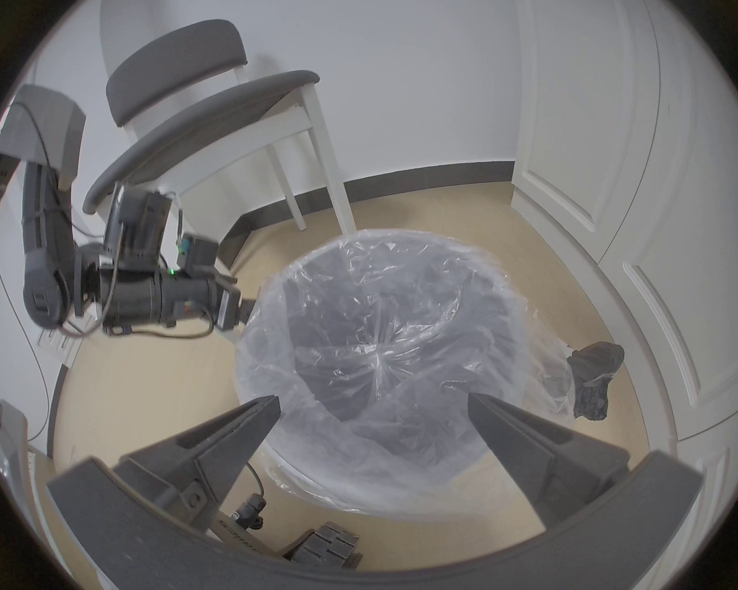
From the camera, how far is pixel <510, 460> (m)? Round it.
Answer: About 0.05 m from the camera.
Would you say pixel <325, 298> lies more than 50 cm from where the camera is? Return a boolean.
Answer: false
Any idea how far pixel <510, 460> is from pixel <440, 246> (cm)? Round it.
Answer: They're about 18 cm apart.
